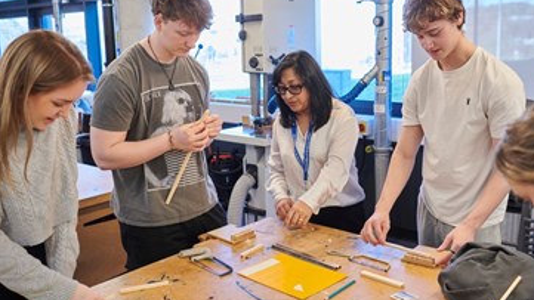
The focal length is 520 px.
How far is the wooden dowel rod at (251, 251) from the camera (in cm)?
161.1
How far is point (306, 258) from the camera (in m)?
1.595
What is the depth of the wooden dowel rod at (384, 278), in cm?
143.2
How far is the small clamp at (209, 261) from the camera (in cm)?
156.2
